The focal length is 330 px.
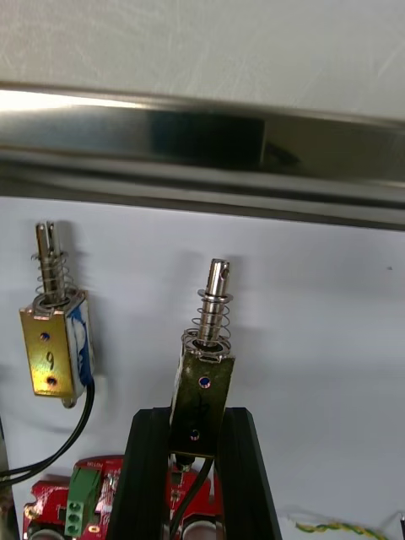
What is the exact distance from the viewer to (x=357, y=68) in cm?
8.3

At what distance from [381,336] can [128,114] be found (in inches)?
4.02

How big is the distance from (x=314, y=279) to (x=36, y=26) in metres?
0.10

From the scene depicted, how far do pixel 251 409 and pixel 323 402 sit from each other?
26 mm

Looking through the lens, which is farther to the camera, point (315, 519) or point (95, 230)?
point (315, 519)

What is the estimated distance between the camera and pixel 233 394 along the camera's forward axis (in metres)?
0.12

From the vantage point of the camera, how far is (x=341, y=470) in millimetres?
130

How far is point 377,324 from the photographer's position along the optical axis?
10.7 cm

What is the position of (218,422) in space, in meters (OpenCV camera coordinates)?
(0.006, 0.044, 0.090)

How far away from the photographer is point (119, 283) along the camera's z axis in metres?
0.10

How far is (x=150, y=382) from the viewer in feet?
0.38

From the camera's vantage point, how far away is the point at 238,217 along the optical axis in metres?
0.10

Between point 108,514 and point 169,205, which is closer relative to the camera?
point 169,205

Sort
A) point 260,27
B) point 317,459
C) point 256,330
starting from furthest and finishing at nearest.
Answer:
point 317,459 → point 256,330 → point 260,27

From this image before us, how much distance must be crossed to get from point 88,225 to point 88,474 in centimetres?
9.6

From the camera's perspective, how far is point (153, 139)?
0.06 m

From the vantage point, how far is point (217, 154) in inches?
2.41

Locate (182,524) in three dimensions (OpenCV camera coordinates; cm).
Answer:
(-0.5, 10.6, 13.2)

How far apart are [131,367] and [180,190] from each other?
0.215ft

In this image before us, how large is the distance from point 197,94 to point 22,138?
46 mm

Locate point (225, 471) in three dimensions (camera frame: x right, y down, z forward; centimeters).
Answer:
(0.7, 5.0, 7.8)

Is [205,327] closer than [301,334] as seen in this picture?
Yes

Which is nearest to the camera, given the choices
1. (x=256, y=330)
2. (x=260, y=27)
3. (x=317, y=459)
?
(x=260, y=27)
